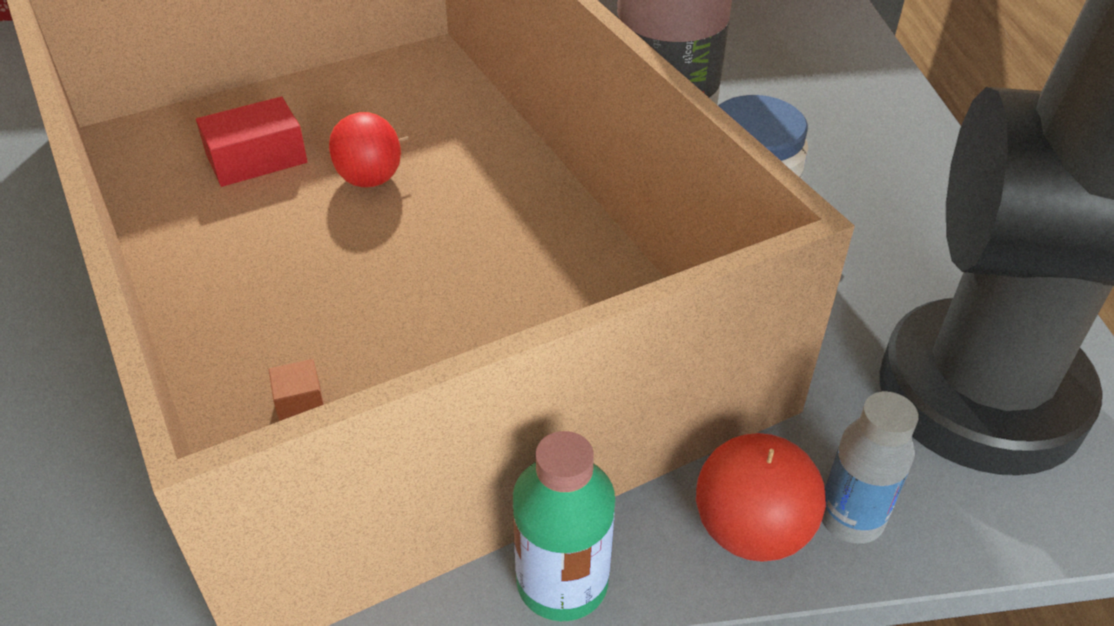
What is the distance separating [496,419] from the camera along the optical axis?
1.765 feet

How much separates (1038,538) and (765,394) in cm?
19.0

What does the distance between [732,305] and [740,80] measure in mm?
495

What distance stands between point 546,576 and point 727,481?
119mm

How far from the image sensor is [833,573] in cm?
61.5

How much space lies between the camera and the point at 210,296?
77.8 cm

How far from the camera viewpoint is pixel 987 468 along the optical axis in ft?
2.167

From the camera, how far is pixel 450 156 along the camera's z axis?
35.77 inches

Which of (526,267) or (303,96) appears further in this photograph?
(303,96)

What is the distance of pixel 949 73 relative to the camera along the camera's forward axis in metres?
1.143

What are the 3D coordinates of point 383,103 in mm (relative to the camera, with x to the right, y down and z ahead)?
(-167, -201, 968)

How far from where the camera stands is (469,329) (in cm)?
75.5

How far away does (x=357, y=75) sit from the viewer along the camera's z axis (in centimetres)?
100.4

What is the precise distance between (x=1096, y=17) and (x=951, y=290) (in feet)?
1.107

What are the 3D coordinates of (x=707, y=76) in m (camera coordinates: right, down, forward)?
(0.118, -0.186, 0.790)

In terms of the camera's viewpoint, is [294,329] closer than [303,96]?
Yes

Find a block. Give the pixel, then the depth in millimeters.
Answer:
(295, 389), 672 millimeters
